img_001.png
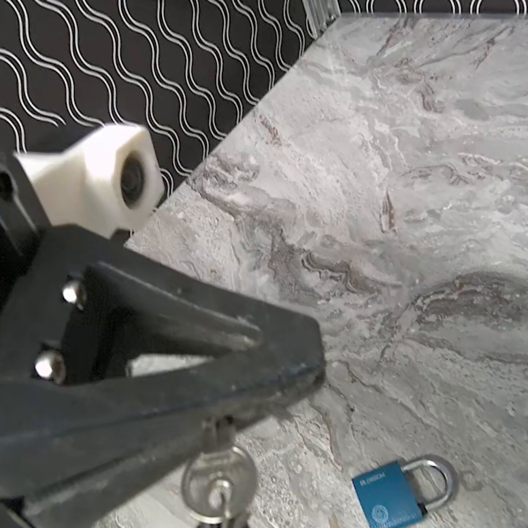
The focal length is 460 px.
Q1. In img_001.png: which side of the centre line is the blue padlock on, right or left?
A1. right

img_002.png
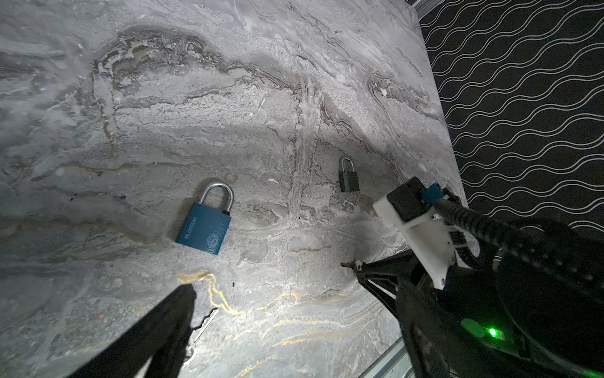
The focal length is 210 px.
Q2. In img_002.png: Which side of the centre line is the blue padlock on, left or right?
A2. left

